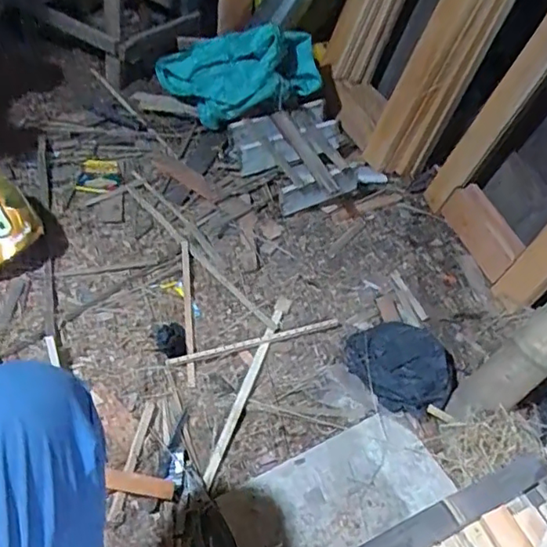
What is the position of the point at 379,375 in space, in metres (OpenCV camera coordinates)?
(0.199, 0.192, 1.057)

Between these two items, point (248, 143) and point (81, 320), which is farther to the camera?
point (248, 143)

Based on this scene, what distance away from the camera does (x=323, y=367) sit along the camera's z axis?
108.2 centimetres

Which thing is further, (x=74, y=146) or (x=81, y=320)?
(x=74, y=146)

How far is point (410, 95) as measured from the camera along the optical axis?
139.2 centimetres

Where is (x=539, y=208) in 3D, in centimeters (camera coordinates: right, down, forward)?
(63.2, -15.5, 133.7)

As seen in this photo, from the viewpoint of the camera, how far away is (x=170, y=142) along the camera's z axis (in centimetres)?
159.5

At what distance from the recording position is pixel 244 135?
4.878 ft

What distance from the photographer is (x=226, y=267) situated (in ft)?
4.041

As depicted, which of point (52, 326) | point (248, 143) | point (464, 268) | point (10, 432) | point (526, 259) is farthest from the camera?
point (248, 143)

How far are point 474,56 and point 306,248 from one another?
1.996ft

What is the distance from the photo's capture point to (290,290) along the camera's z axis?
1.192 meters

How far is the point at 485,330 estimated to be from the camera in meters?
1.220

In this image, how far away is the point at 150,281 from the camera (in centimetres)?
117.9

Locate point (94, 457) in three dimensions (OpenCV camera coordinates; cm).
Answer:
(-15.3, 15.7, 48.0)

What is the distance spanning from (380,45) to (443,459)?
1145mm

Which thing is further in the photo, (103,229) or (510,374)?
(103,229)

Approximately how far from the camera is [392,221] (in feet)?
4.716

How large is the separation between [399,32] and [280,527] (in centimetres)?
129.9

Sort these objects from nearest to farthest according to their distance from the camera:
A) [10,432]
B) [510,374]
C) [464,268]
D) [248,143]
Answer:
[10,432] < [510,374] < [464,268] < [248,143]

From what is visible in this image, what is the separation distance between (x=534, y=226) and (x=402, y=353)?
51.9 centimetres

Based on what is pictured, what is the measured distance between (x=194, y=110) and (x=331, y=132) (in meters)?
0.400

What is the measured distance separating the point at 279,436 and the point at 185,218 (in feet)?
1.934
